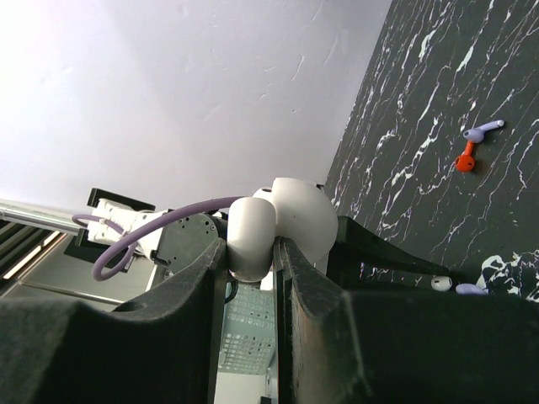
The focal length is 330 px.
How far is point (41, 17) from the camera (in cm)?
71.6
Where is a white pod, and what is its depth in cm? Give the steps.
Pixel: (251, 215)
Endpoints: (247, 281), (253, 197)
Apparent size = sqrt((253 - 247)^2 + (281 - 197)^2) = 84 px
Physical size: about 3.5 cm
Depth = focal length * physical size / apparent size = 330 * 3.5 / 84 = 13.8 cm
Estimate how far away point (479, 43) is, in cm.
33.7
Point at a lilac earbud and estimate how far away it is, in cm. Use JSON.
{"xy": [474, 135], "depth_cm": 29.4}
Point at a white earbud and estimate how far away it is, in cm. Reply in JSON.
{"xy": [440, 284], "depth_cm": 29.2}
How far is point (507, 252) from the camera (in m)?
0.24
